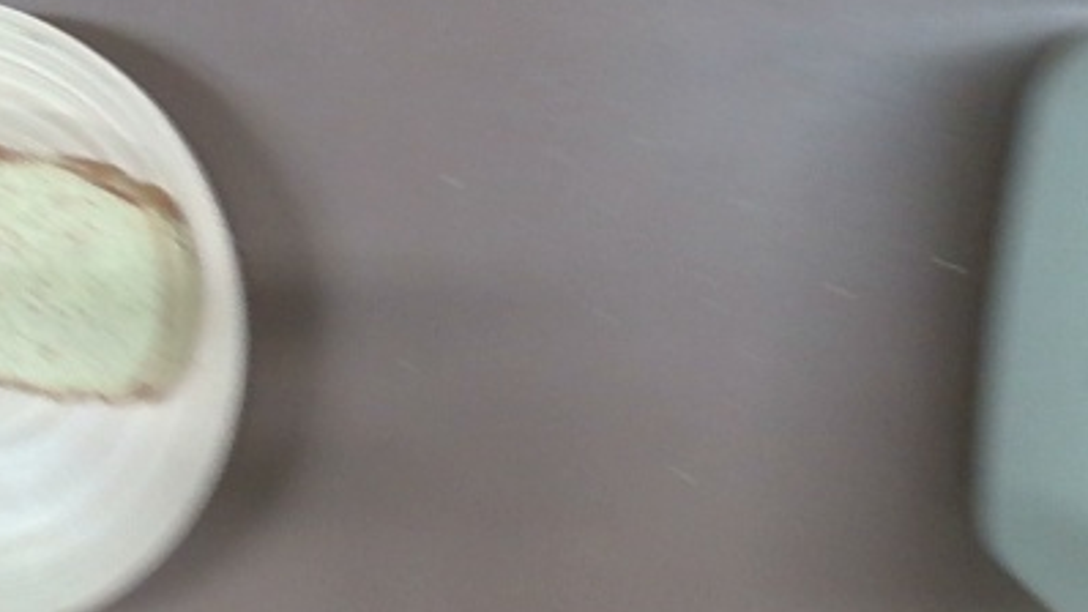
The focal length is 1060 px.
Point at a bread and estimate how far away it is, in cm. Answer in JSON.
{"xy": [50, 269], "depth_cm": 47.5}
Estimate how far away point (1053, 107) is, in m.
0.42
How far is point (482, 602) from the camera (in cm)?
50.7
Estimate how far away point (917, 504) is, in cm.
47.6
